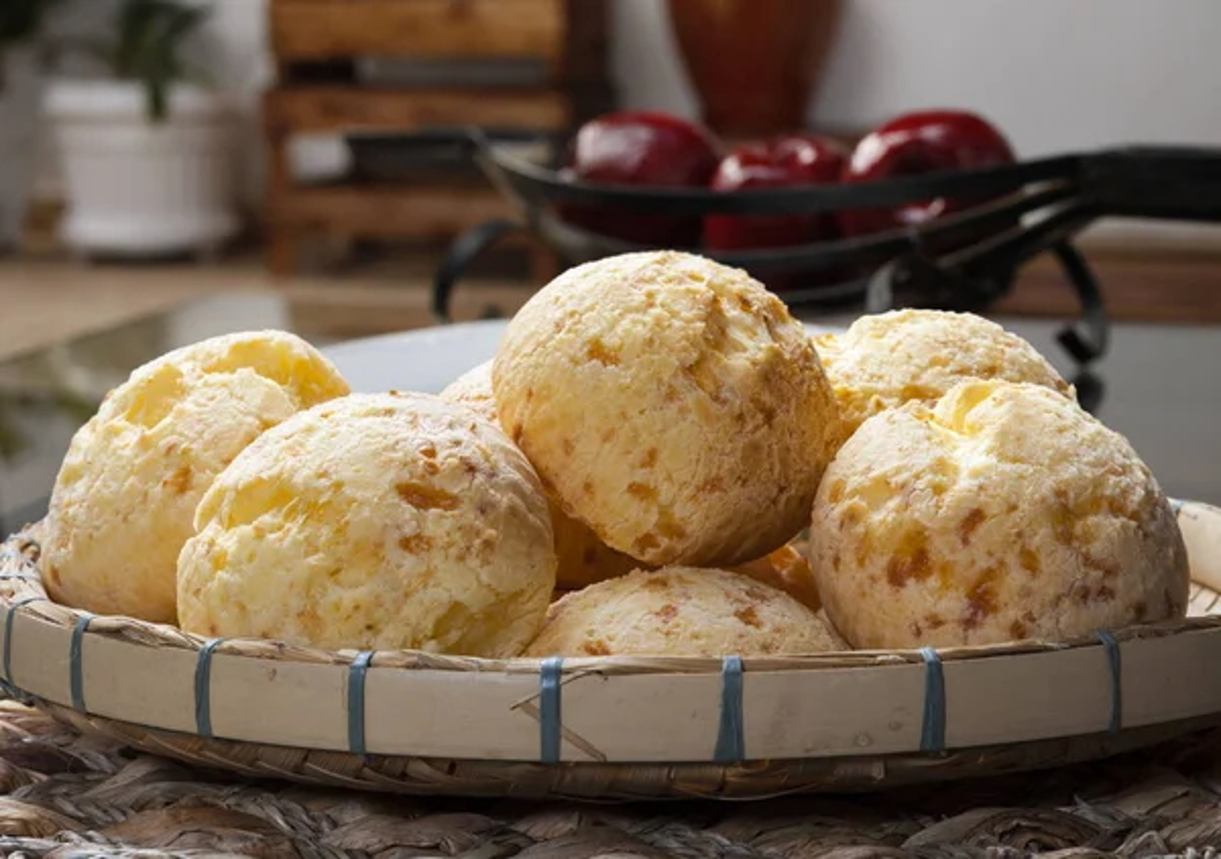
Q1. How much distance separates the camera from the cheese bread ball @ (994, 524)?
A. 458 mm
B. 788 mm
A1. A. 458 mm

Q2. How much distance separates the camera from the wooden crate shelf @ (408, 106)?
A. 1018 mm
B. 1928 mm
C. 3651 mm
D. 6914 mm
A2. B. 1928 mm

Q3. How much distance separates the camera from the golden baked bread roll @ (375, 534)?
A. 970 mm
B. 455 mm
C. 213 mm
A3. B. 455 mm

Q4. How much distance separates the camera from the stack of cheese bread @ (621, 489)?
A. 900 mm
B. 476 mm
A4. B. 476 mm

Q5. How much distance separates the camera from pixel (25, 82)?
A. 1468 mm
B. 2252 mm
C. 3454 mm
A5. B. 2252 mm

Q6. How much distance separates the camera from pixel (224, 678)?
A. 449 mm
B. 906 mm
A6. A. 449 mm

